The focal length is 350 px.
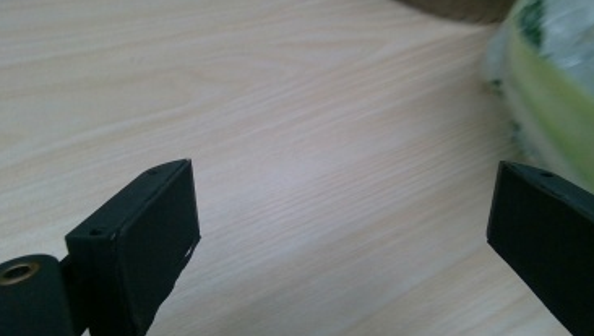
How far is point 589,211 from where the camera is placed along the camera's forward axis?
2.55 inches

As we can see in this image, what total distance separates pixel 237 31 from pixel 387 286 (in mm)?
169

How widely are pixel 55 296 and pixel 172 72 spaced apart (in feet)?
0.508

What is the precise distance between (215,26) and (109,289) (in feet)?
0.618

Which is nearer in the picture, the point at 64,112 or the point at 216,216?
the point at 216,216

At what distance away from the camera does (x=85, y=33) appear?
20.5 cm

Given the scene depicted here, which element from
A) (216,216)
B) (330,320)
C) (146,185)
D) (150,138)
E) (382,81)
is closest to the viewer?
(146,185)

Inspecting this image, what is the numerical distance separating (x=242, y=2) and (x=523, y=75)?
0.178m

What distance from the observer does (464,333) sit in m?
0.122

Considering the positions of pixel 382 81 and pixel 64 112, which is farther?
pixel 382 81

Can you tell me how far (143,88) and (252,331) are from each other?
0.131 metres

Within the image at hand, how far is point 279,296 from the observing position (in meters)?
0.126

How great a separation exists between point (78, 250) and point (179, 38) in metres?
0.173

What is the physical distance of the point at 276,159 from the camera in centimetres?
16.1

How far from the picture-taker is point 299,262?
0.134 m

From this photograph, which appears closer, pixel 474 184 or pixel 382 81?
pixel 474 184

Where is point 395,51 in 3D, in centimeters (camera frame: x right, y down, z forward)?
(6.1, -7.3, 21.6)

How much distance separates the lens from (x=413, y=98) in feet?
0.627

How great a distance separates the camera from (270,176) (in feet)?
0.510

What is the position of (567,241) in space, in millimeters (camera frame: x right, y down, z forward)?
(54, 15, 68)

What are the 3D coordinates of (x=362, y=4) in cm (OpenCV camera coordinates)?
(4.7, -11.7, 24.6)

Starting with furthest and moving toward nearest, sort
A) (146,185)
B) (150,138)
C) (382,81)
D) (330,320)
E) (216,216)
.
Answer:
(382,81), (150,138), (216,216), (330,320), (146,185)

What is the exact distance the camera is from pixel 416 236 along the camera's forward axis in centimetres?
14.3
